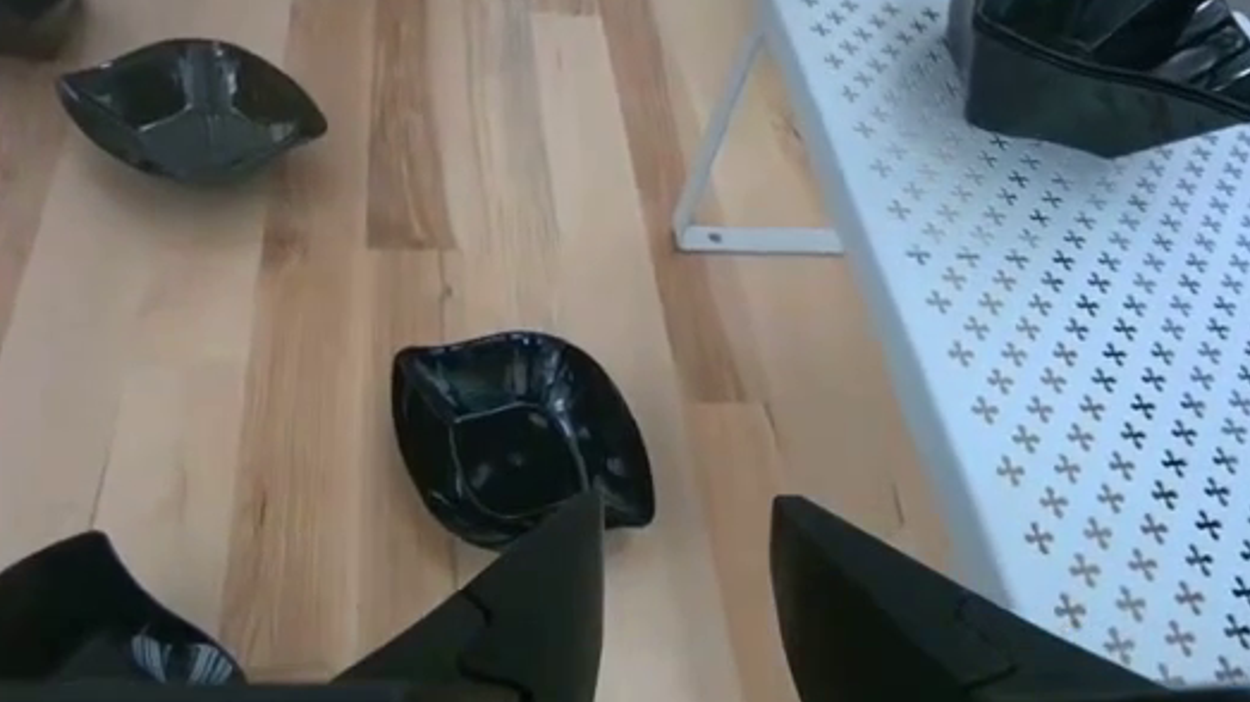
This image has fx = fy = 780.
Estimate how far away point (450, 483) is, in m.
0.271
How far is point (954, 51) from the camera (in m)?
0.257
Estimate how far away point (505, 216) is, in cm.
37.3
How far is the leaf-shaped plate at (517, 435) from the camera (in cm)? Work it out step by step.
Actual size ~ 8.7 cm
Edge pixels: (401, 458), (635, 417)
Size in pixels = sqrt((635 - 401)**2 + (458 - 417)**2) = 238 px
Depth = focal length * actual size / size in pixels = 780 * 8.7 / 238 = 28.5 cm
